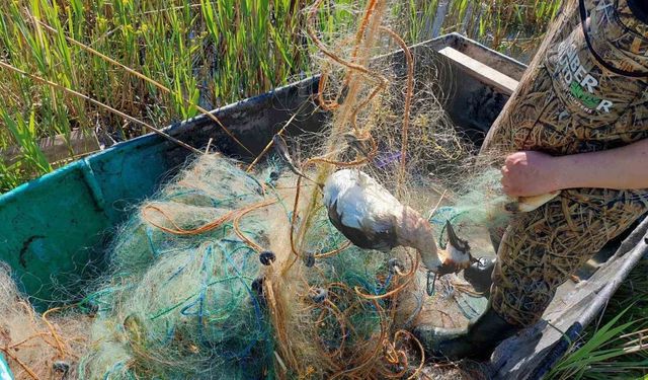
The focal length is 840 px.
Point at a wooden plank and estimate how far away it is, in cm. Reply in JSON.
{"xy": [481, 71], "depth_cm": 182.0}
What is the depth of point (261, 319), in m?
1.281
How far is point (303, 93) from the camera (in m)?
1.711
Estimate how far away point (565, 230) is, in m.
1.198
